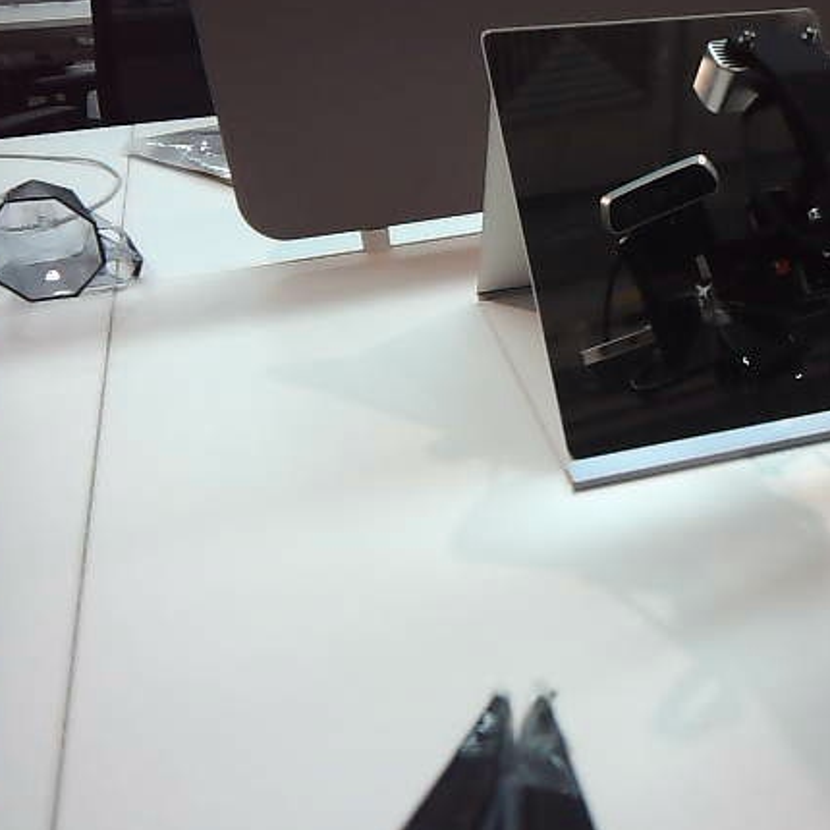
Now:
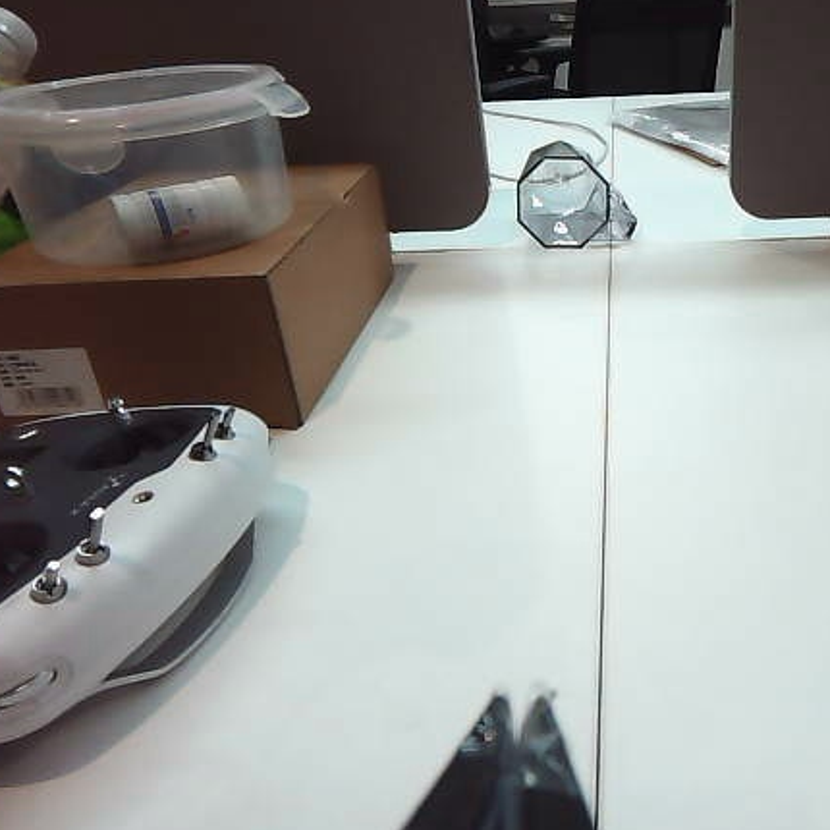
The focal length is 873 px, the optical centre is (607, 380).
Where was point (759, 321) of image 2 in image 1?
[278, 347]
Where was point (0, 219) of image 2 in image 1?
out of view
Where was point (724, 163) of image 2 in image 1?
hidden
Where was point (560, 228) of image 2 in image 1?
[53, 277]
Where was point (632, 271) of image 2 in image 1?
[137, 315]
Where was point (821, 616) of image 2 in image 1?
[313, 636]
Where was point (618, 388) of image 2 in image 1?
[109, 448]
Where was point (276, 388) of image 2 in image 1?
out of view
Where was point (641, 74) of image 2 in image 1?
[187, 97]
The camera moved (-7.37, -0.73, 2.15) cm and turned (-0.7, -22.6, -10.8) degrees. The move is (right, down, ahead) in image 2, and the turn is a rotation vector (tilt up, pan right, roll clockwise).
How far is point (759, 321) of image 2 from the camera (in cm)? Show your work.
Match in image 1: (278, 347)
Lens distortion: small
With the camera's turn undone = (278, 347) rotated by (0.7, 22.6, 10.8) degrees = (647, 313)
Disparity in x = 647 - 759 = -112 px
Pixels from centre = 647 - 607 = 40 px
Depth = (focal length * move right - pixels from centre * move ahead) / disparity = (873 * (-7.37) - 40 * 2.15) / (-112) = (-6434.01 - 86) / (-112) = -6520.01 / (-112) = 58.2 cm
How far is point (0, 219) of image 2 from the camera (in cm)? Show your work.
Match in image 1: out of view, so can't triangulate
Estimated depth ≈ 50.9 cm
